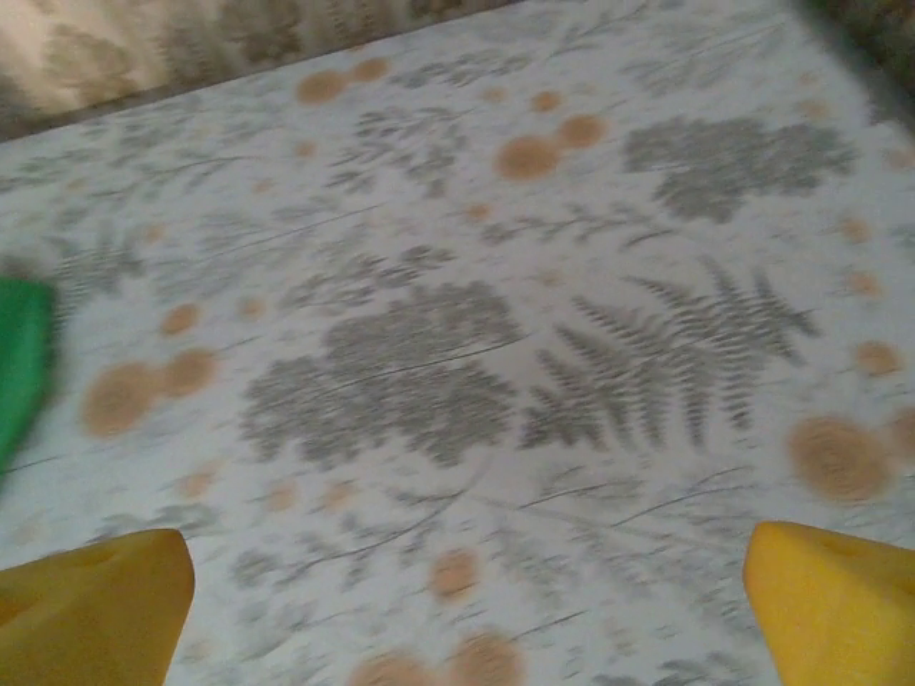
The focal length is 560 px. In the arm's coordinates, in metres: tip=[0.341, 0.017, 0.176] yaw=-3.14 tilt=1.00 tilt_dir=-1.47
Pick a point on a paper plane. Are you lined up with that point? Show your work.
Paper plane: pixel (20, 369)
Spot straight below the gripper: (528, 629)
Offset right in the picture: about -0.283 m
Offset up in the picture: about 0.140 m
Picture right, in the arm's axes = (cos(yaw), sin(yaw)) = (cos(-3.14), sin(-3.14)) = (-1.000, -0.002)
Picture up, in the arm's axes = (-sin(yaw), cos(yaw)) = (0.002, -1.000)
Move = offset right * picture right + offset up * picture up = -0.283 * (-1.000, -0.002) + 0.140 * (0.002, -1.000) = (0.283, -0.139) m
Target = tip + move = (0.341, 0.017) + (0.283, -0.139) = (0.624, -0.122) m
Distance to move = sqrt(0.283^2 + (-0.139)^2) = 0.315 m
Lined up (within 0.02 m)? 0.315 >= 0.02, so no
